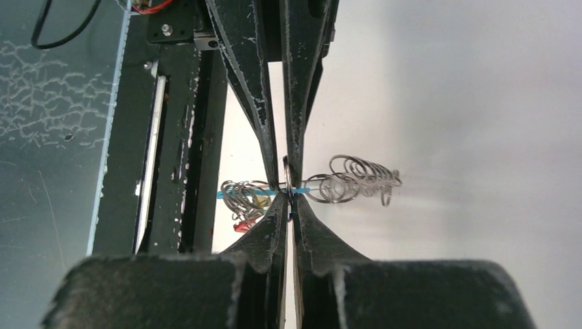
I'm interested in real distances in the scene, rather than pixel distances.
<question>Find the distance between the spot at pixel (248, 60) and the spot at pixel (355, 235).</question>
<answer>around 23.4 centimetres</answer>
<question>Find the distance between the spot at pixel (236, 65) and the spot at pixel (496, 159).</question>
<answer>around 28.3 centimetres</answer>
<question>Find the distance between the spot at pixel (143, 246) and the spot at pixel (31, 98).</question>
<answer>around 29.0 centimetres</answer>
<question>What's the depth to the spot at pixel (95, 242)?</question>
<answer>around 36.5 centimetres</answer>
